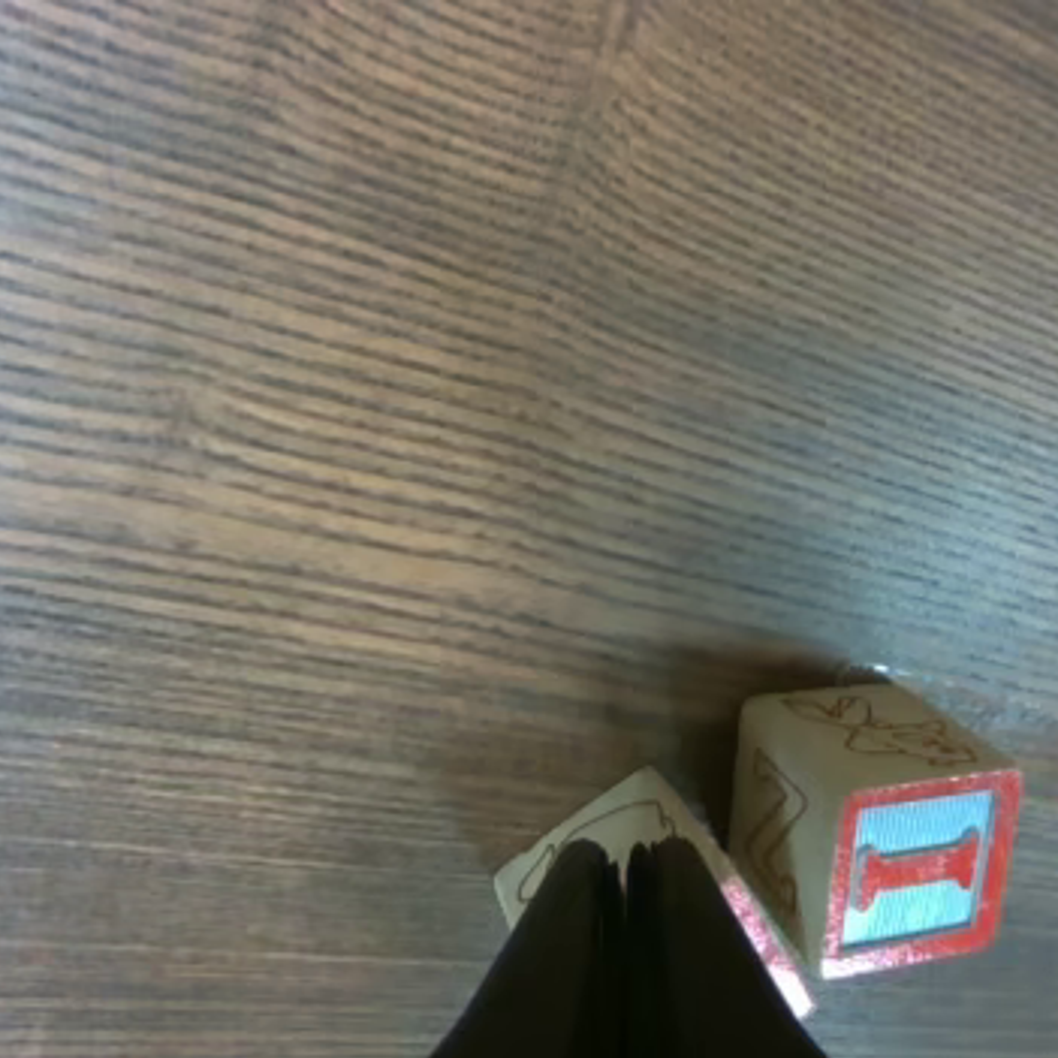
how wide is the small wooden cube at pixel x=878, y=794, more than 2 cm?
Yes

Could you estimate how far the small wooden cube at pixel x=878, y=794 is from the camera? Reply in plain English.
The small wooden cube at pixel x=878, y=794 sits about 12.9 cm away.

